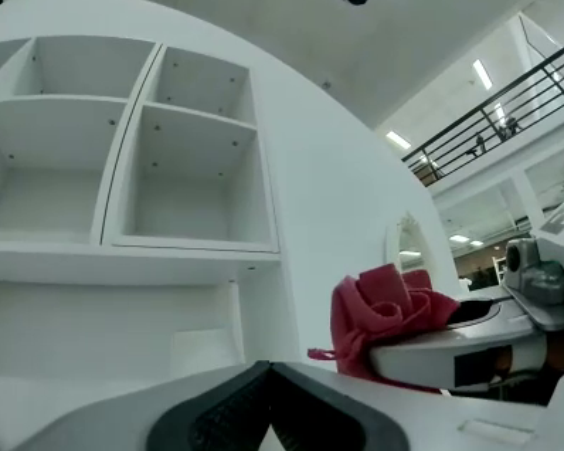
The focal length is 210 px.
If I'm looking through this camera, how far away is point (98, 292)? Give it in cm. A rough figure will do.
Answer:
37 cm
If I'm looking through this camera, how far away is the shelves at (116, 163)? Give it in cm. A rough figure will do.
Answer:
29 cm
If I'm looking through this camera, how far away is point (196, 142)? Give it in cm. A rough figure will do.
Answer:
48 cm
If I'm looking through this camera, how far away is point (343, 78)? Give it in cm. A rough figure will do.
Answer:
411 cm
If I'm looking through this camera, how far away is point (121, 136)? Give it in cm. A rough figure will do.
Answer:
31 cm
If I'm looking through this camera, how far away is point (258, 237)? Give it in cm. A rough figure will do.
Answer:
42 cm
